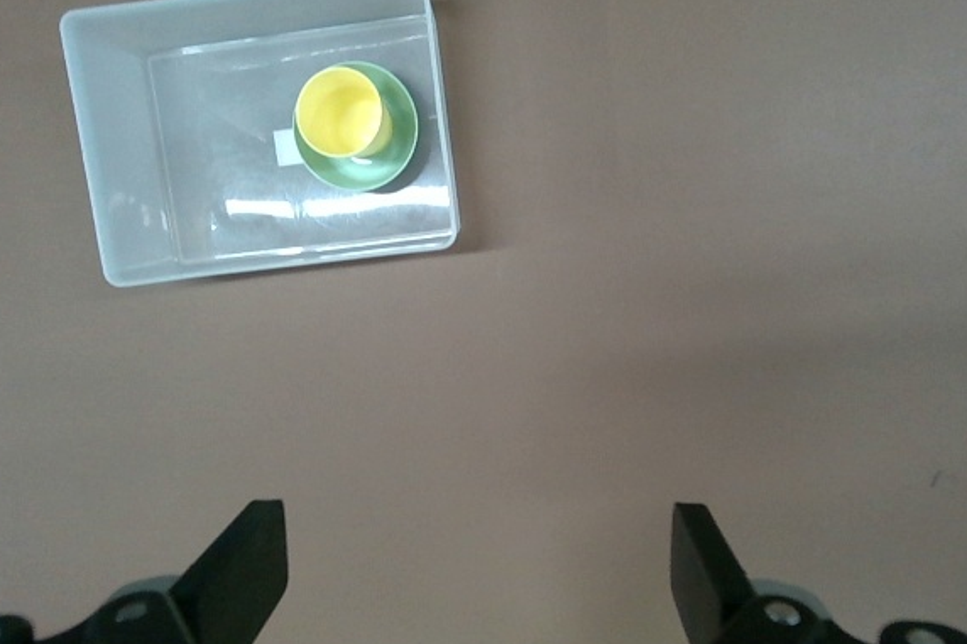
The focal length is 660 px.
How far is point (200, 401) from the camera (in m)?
0.690
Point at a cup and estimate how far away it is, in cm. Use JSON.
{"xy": [340, 110], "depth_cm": 57.9}
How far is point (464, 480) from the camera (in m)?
0.687
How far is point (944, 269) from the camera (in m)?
0.644
